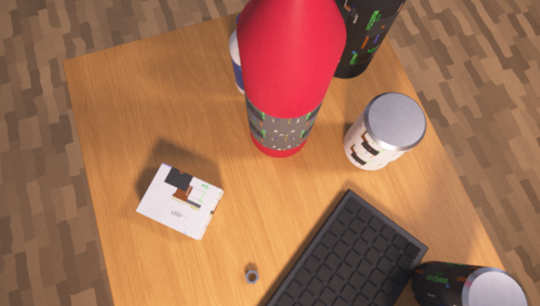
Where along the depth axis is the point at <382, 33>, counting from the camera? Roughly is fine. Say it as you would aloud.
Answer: Forty centimetres
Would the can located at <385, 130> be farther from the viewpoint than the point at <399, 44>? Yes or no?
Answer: No
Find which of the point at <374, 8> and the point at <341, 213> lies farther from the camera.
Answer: The point at <341, 213>
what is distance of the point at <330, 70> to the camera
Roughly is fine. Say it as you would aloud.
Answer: Twenty-five centimetres
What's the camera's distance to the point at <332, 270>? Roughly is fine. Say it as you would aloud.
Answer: Forty-two centimetres
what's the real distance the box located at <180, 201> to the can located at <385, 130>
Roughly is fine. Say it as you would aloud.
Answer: Twenty-seven centimetres
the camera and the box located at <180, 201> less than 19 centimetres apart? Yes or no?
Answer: No
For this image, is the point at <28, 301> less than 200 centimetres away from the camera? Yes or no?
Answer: Yes
